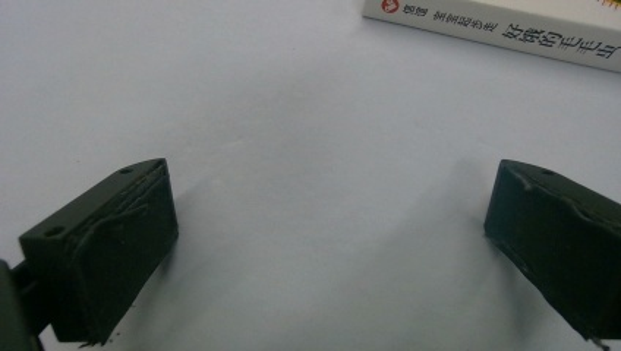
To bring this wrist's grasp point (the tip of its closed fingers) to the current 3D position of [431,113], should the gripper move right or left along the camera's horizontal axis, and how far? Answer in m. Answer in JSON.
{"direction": "right", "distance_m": 0.033}

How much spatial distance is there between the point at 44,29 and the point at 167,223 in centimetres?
10.8

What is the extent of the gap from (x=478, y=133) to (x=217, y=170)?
0.089m

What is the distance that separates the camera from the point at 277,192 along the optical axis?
9.9 cm

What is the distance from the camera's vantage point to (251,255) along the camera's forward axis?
0.091 meters

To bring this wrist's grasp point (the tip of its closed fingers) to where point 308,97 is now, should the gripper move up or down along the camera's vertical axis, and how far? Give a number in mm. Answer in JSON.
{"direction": "up", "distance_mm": 34}

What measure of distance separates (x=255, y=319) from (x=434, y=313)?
0.048m

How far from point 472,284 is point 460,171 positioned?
0.115 ft

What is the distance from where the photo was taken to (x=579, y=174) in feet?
0.339

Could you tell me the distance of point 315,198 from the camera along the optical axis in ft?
0.323

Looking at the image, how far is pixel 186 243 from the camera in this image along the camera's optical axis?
0.092 meters

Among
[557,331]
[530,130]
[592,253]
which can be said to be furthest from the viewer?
[530,130]

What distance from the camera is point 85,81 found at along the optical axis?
0.375 ft

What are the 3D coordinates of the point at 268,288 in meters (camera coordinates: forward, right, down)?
(0.087, -0.011, 0.032)

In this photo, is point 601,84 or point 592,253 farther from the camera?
point 601,84

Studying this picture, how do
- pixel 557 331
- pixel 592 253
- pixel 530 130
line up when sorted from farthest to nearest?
pixel 530 130, pixel 557 331, pixel 592 253

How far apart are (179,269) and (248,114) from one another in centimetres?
5.4

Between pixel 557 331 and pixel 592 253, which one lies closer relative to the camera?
pixel 592 253

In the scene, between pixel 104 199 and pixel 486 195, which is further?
pixel 486 195

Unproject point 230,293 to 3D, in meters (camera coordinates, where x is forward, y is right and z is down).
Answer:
(0.087, -0.021, 0.033)

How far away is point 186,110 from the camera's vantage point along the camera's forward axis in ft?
0.361

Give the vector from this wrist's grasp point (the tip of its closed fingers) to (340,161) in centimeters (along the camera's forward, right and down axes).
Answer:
(-0.9, 0.0, -1.1)

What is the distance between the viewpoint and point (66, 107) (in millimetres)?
110

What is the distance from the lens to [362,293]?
87 mm

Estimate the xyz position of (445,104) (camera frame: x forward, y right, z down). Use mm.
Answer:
(114, 49, -25)

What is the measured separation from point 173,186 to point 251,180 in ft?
0.079

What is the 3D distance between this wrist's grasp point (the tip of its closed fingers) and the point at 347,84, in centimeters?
4.0
